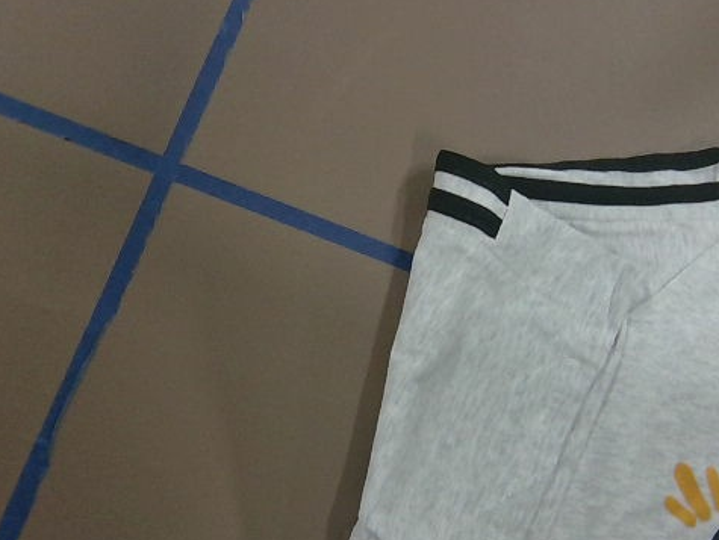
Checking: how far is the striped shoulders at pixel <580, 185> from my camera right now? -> I'd estimate 0.386 m.
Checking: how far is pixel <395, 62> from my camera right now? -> I'd estimate 0.383 m.
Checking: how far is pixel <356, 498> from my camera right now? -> I'd estimate 0.336 m.
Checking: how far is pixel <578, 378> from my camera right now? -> I'd estimate 0.364 m.
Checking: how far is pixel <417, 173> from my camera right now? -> I'd estimate 0.375 m.
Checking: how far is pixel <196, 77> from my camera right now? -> I'd estimate 0.359 m.
